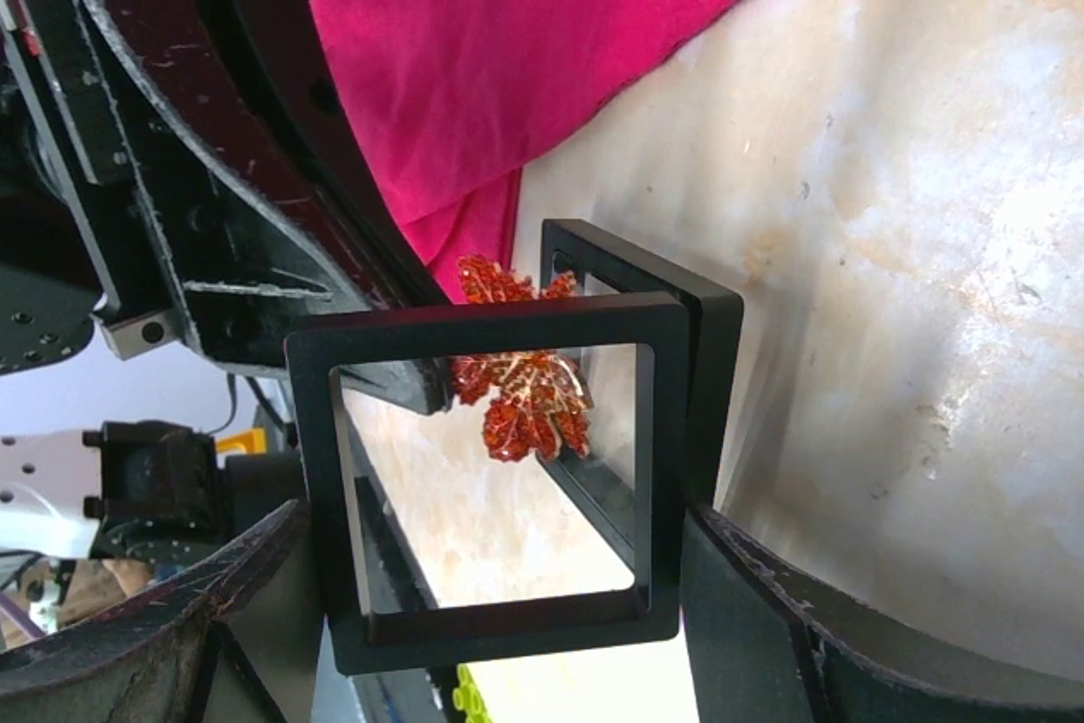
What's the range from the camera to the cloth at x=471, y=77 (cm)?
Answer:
23.8
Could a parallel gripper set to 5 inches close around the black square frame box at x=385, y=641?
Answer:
yep
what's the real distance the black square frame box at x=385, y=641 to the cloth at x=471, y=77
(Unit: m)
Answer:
0.180
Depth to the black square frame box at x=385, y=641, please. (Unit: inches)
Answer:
5.6
